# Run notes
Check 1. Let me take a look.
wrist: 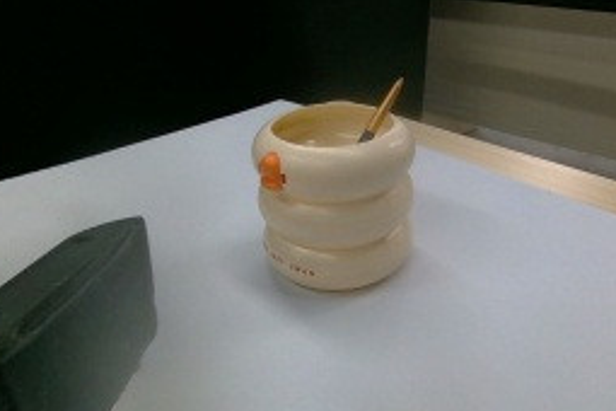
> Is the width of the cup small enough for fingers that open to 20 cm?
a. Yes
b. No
a
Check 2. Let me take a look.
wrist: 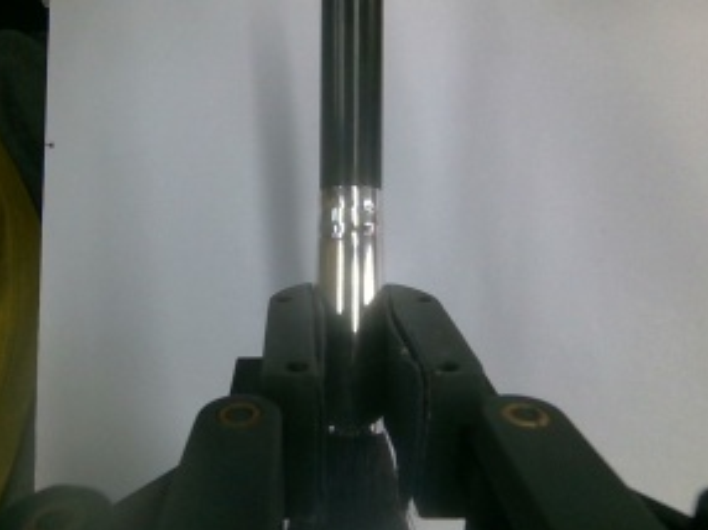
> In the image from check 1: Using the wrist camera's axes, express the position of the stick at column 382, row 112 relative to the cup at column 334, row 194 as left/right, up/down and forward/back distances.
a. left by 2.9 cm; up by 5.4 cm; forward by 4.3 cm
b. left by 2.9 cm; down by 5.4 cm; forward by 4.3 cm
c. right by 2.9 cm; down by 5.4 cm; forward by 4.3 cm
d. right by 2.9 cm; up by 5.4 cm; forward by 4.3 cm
d
